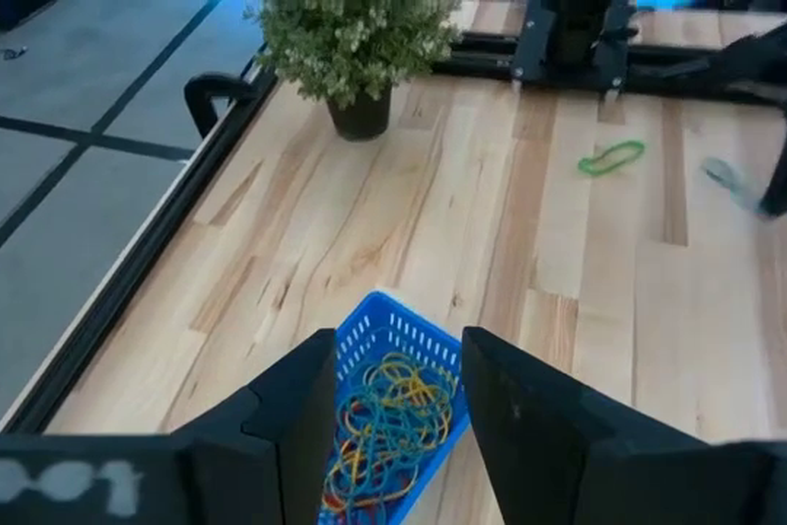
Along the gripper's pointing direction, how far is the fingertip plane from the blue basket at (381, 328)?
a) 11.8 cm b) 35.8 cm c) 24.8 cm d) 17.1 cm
c) 24.8 cm
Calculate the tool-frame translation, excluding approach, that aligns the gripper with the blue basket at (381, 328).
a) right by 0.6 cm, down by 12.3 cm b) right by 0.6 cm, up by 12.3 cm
a) right by 0.6 cm, down by 12.3 cm
